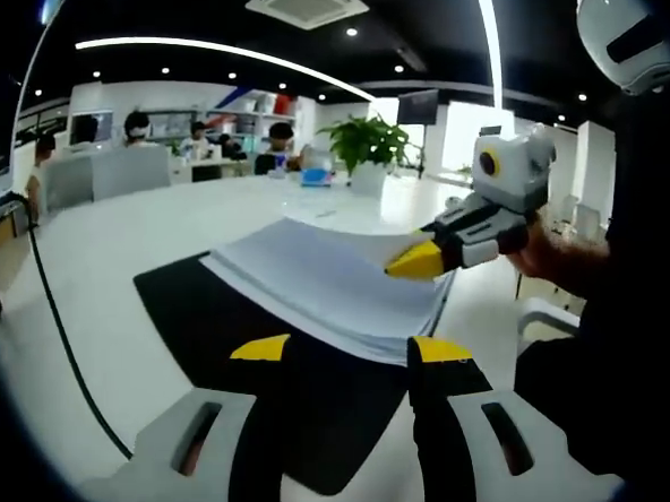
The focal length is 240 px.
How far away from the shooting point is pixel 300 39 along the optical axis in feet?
9.247

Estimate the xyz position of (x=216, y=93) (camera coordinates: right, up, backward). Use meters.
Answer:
(-2.677, 3.418, -3.972)

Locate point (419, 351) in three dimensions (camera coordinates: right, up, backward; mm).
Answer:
(36, -44, -94)

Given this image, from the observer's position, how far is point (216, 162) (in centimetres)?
270.7

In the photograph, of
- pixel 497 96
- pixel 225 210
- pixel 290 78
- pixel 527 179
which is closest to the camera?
pixel 527 179

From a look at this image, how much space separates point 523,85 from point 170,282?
5.329 metres

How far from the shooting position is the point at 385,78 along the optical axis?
14.686ft

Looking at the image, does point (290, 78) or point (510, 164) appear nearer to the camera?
point (510, 164)

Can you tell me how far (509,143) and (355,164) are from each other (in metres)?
0.739

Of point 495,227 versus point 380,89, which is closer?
point 495,227

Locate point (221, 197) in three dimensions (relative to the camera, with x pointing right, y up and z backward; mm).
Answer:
(-361, 165, -685)

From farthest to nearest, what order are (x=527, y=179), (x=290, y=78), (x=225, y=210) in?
1. (x=290, y=78)
2. (x=225, y=210)
3. (x=527, y=179)

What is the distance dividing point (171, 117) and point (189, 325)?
5.213 metres

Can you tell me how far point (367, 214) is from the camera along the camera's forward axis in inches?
24.02

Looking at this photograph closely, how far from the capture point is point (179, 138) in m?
3.676

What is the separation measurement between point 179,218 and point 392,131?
721 mm

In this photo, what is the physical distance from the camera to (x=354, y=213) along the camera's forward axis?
609 millimetres

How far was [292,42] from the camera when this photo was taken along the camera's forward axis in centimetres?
293.4

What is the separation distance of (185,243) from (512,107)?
20.011 ft

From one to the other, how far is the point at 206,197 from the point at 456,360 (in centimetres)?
78.0

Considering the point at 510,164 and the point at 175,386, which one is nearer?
the point at 175,386

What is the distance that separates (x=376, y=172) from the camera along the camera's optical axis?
2.836ft

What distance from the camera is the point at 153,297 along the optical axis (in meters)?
0.208
